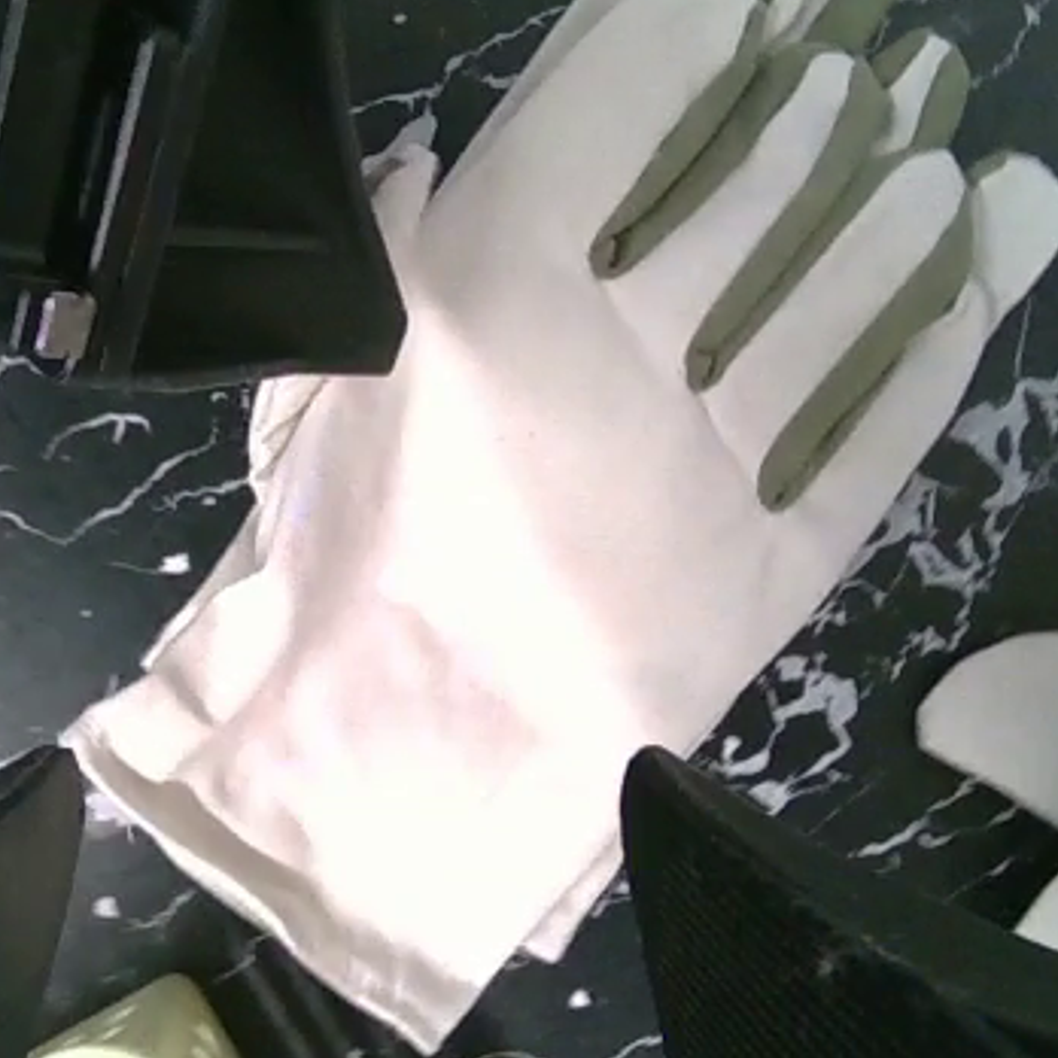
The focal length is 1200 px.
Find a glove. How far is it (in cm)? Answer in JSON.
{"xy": [712, 284], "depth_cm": 28.0}
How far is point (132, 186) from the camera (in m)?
0.156
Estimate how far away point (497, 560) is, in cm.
29.5
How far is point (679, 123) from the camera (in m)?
0.280
